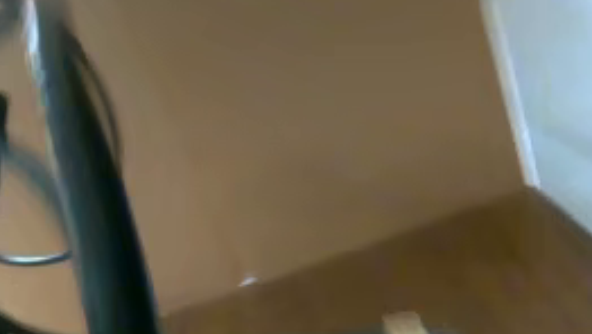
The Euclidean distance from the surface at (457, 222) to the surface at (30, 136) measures 0.585 m.
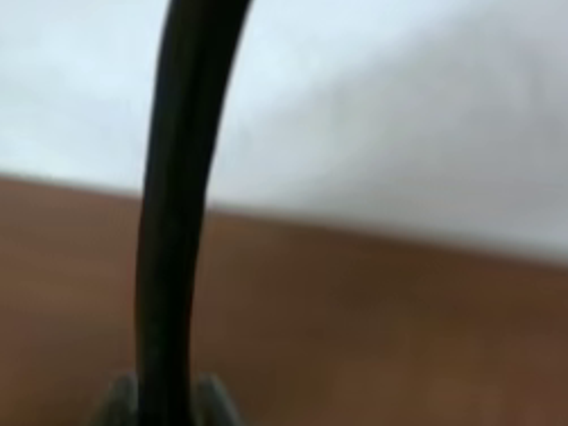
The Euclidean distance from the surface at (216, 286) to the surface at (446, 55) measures 0.278 m.
